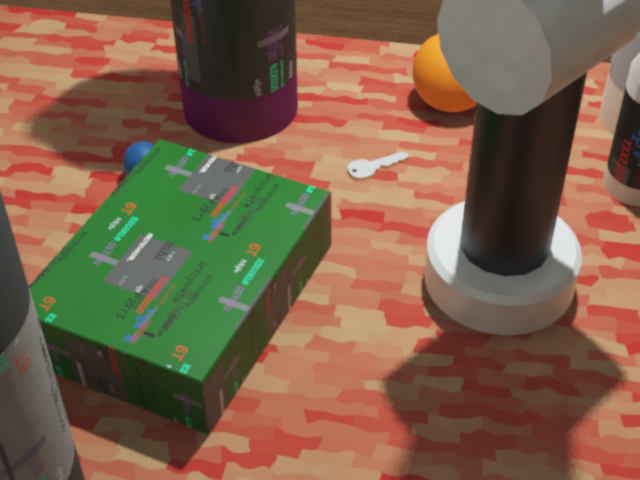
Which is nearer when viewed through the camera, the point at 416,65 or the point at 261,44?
the point at 261,44

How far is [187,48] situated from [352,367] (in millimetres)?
261

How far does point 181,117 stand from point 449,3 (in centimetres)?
32.5

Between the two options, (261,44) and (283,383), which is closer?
(283,383)

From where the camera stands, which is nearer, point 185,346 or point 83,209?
point 185,346

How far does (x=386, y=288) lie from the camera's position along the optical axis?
682 mm

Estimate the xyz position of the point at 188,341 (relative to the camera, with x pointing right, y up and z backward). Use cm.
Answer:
(-7.3, -5.6, -58.8)

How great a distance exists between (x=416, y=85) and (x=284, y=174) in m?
0.124

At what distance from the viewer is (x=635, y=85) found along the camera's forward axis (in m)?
0.681

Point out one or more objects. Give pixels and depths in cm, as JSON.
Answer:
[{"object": "key", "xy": [369, 168], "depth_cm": 76.1}]

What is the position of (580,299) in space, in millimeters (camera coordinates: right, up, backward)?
(165, -38, -674)

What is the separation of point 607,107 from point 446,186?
142 mm

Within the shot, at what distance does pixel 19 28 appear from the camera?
2.942 ft

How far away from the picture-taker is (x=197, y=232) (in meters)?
0.649

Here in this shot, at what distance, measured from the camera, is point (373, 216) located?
73.0 centimetres

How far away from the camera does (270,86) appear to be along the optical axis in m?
0.760

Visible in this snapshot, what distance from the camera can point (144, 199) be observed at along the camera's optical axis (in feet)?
2.200

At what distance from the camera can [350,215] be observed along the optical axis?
731 millimetres
